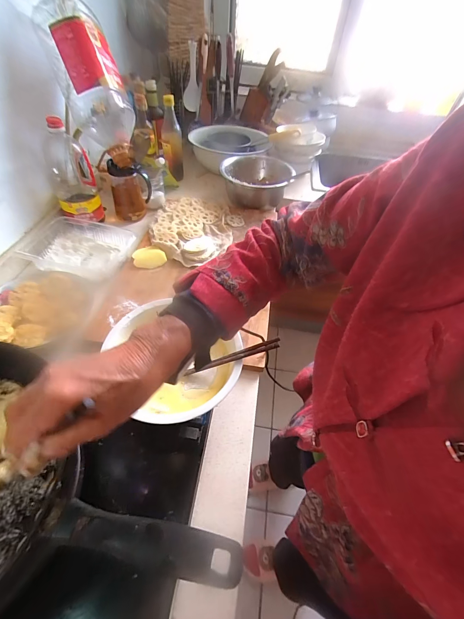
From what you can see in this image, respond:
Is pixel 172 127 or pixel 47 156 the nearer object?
pixel 47 156

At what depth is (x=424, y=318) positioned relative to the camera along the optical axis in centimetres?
19.4

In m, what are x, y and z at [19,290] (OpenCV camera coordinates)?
(-0.429, -0.039, 0.600)

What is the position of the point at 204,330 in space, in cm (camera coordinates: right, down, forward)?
(-2.6, 2.0, 28.2)

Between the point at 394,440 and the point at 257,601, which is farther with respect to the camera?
the point at 257,601

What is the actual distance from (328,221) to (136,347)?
210mm

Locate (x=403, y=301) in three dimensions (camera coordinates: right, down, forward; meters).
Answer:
(0.123, -0.006, 0.213)

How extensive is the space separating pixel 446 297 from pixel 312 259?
0.137 m

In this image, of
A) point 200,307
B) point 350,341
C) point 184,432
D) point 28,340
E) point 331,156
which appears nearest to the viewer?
point 350,341

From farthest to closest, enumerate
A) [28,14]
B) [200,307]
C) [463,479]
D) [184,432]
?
[28,14] > [184,432] > [200,307] > [463,479]

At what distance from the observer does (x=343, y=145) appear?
133.2 centimetres

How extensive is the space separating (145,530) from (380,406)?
204 millimetres

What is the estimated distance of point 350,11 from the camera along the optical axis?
4.188 feet

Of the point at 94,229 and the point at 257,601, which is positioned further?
the point at 257,601

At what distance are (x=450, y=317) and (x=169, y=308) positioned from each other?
0.216 meters

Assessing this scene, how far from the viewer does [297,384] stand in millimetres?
503

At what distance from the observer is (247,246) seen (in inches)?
12.48

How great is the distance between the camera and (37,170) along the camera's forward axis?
2.347 feet

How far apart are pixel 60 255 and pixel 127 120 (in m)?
0.361

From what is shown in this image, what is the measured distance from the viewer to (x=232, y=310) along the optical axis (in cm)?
29.1

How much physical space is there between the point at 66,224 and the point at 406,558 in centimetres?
87.2

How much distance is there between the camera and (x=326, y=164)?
1.399 metres

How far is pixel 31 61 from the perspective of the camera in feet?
2.207
